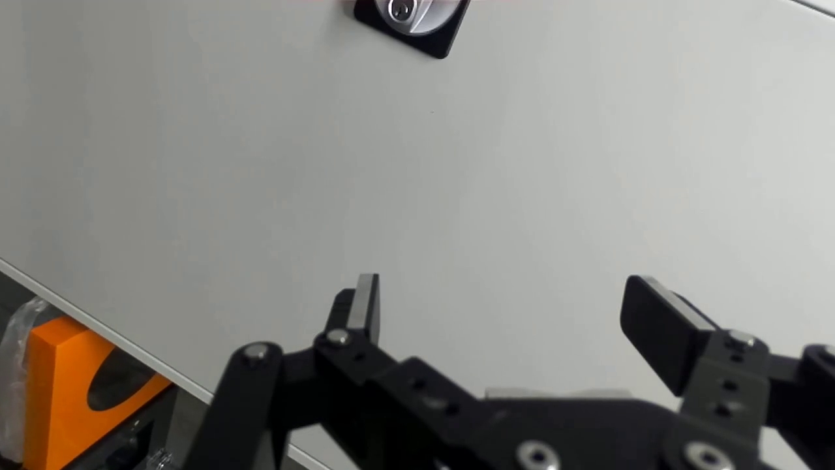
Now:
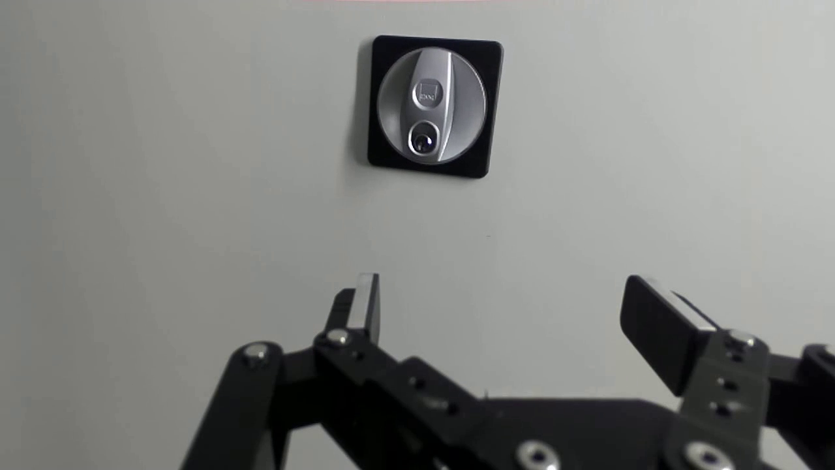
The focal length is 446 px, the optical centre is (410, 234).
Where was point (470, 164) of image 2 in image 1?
[434, 44]
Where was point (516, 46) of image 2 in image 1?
out of view
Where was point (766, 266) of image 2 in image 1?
[633, 200]
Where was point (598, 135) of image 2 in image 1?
[546, 51]
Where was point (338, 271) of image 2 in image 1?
[303, 108]
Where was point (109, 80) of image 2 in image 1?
out of view
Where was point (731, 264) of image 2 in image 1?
[609, 191]
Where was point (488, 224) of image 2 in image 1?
[436, 103]
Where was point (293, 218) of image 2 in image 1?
[275, 47]
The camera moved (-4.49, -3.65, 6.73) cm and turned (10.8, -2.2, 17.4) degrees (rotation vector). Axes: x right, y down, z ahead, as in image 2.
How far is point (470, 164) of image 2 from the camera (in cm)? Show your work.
Same point in image 1: (434, 44)
Lens distortion: small
Corrected for the turn = (434, 44) rotated by (-10.8, 2.2, -17.4) degrees = (407, 135)
Parallax in x = 407 - 470 = -63 px
Pixels from centre = 407 - 410 = -3 px
Depth = (focal length × move right - pixels from centre × move ahead) / parallax = (446 × (-4.49) - (-3) × 6.73) / (-63) = (-2002.54 - (-20.19)) / (-63) = -1982.35 / (-63) = 31.5 cm
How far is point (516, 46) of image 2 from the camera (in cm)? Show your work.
Same point in image 1: out of view, so can't triangulate
Depth ≈ 30.0 cm
